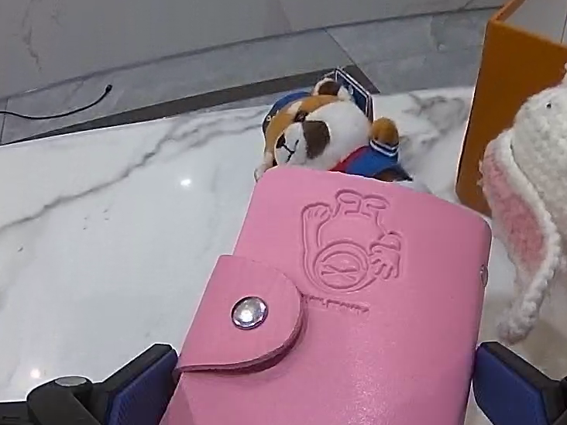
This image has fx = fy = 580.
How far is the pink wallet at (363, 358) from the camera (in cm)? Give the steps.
True size: about 7.3 cm
Endpoints: (192, 324), (469, 379)
Size in pixels = sqrt((469 - 192)^2 + (379 - 324)^2) = 282 px
Distance = focal length * true size / size in pixels = 580 * 7.3 / 282 = 15.0 cm
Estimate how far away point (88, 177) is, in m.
0.36
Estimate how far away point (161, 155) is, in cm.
37.4
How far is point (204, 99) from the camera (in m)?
1.16
